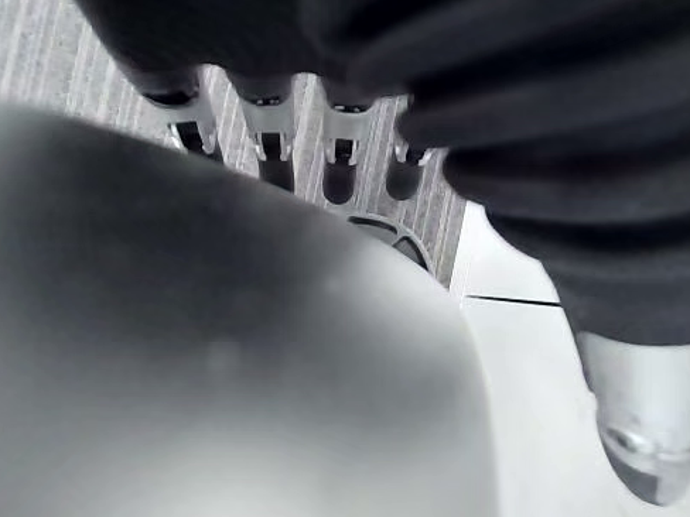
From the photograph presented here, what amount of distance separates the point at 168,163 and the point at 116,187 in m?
0.015

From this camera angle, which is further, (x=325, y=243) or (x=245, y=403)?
(x=325, y=243)

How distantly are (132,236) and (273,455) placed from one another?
0.155 ft

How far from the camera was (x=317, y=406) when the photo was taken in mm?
83

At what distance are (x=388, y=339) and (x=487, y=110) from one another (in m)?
0.062

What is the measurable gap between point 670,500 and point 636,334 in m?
0.058

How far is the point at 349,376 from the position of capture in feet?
0.311

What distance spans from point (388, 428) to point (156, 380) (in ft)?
0.169

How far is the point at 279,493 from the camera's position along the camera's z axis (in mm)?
66

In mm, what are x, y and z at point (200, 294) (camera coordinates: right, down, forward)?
(-28, 7, 86)

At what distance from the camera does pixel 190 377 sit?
0.073 m

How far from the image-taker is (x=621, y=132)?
2.01 inches

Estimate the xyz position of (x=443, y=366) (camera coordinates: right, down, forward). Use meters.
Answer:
(0.025, 0.027, 0.108)

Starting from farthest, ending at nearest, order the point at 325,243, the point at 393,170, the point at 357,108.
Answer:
the point at 393,170
the point at 357,108
the point at 325,243

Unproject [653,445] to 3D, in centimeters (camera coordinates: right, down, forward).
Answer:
(6.1, 3.7, 8.1)

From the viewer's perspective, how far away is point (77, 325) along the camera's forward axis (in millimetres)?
69

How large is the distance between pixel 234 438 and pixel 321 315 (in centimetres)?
3.4

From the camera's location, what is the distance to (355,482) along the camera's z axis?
0.085 metres

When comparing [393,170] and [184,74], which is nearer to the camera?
[184,74]

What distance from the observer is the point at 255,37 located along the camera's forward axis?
80 mm

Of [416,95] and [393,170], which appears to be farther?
[393,170]

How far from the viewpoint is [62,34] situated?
26.71 inches

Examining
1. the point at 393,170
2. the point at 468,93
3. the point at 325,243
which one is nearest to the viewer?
the point at 468,93
